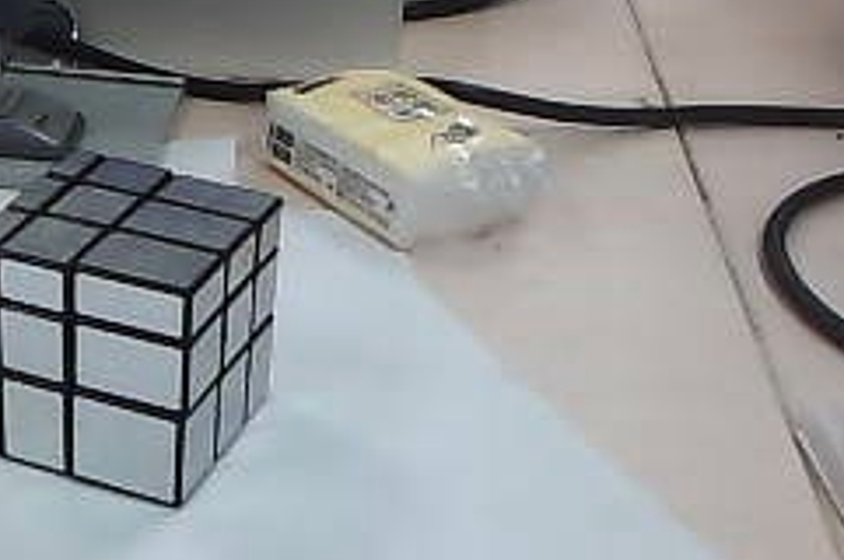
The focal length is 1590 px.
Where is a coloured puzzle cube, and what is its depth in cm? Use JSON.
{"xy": [117, 281], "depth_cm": 35.0}
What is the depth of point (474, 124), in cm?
50.4
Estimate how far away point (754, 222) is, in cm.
51.9
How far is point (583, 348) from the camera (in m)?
0.444
